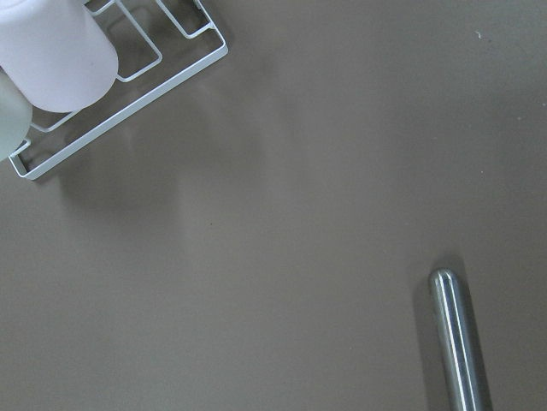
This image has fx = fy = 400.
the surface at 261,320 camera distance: 35 centimeters
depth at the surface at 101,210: 37 centimeters
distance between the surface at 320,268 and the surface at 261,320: 7 centimeters
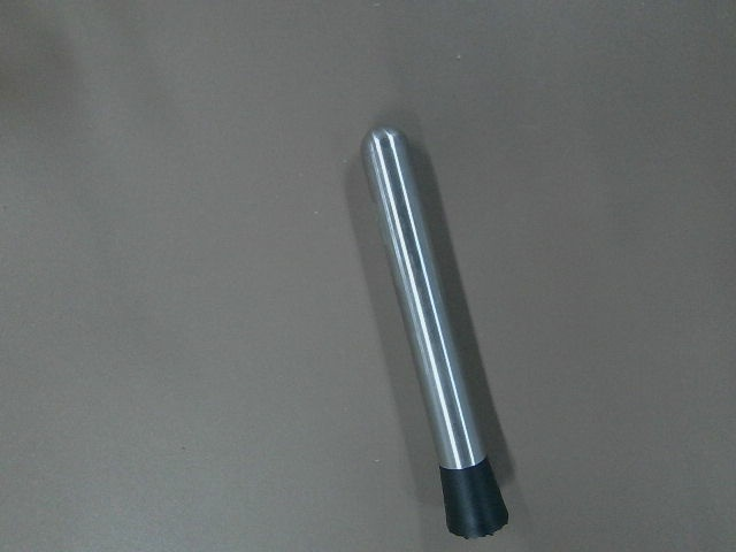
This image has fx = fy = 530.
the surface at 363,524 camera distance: 29 centimeters
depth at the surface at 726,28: 29 centimeters
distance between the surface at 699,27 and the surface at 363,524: 32 centimeters
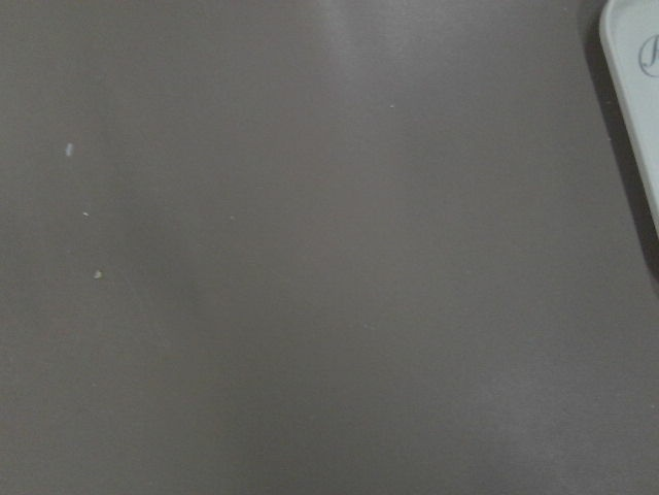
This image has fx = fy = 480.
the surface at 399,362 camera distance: 29 centimeters
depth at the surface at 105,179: 28 centimeters
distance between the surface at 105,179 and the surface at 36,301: 8 centimeters
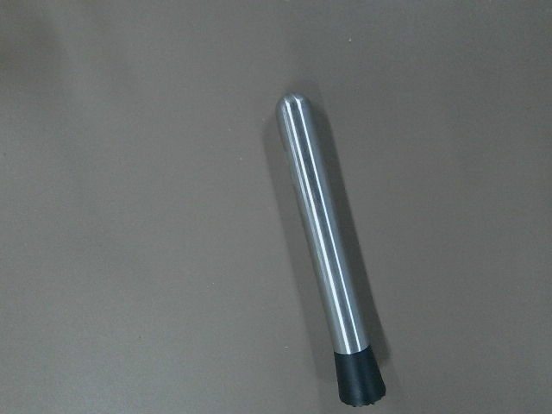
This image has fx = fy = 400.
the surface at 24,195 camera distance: 27 centimeters
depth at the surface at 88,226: 27 centimeters
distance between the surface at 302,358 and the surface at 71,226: 18 centimeters
